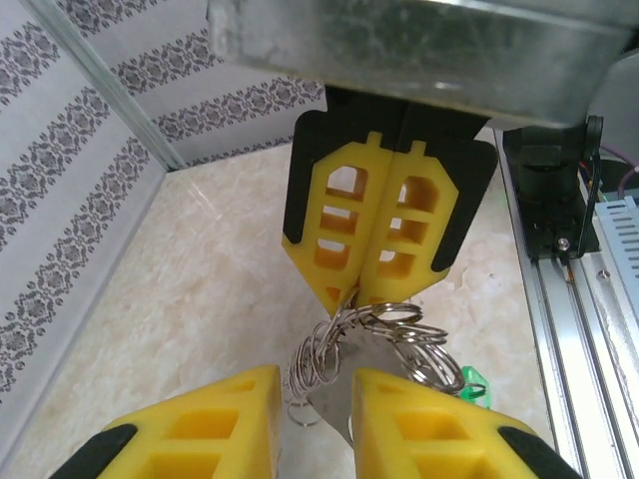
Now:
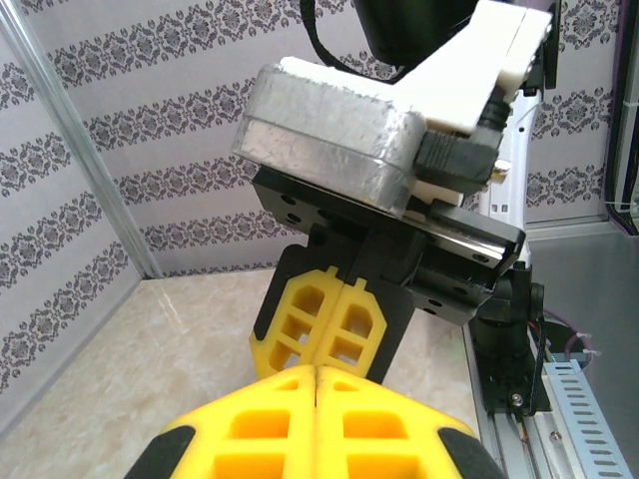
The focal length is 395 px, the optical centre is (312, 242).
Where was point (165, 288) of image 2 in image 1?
[191, 178]
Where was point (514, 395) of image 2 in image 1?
[560, 240]
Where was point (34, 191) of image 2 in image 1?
[32, 94]
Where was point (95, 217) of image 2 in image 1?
[103, 113]
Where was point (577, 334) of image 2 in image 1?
[635, 169]
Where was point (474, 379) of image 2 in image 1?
[517, 228]
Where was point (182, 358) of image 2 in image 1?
[221, 243]
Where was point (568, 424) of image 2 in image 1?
[617, 262]
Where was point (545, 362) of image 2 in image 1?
[596, 204]
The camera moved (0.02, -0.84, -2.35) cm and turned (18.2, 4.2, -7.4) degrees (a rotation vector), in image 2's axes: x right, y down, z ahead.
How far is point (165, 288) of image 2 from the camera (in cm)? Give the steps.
Same point in image 1: (191, 178)
Lens distortion: small
Corrected for the turn = (191, 178) rotated by (-18.2, -4.2, 7.4) degrees = (161, 287)
Disparity in x = 161 - 165 = -4 px, too small to triangulate
Estimated depth ~ 88.7 cm
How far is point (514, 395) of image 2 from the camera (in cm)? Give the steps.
Same point in image 1: (560, 240)
Lens distortion: small
Corrected for the turn = (560, 240) rotated by (-18.2, -4.2, 7.4) degrees = (525, 398)
Disparity in x = 525 - 514 = 11 px
Pixels from centre = 525 - 312 = 213 px
Depth = (focal length * move right - pixels from centre * move ahead) / disparity = (395 * 0.02 - 213 * (-2.35)) / 11 = (7.9 - (-500.55)) / 11 = 508.45 / 11 = 46.2 cm
